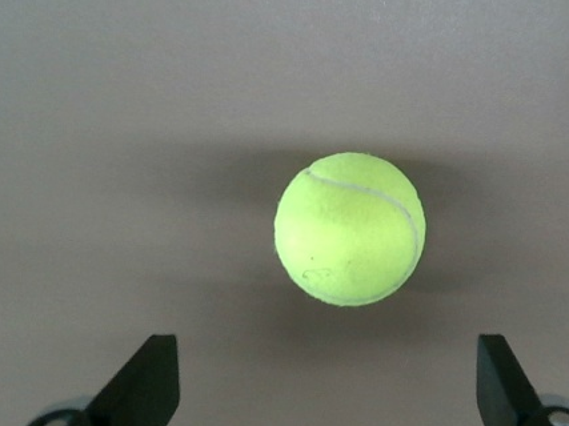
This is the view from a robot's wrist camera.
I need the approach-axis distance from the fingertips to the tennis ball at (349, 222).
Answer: about 2 in
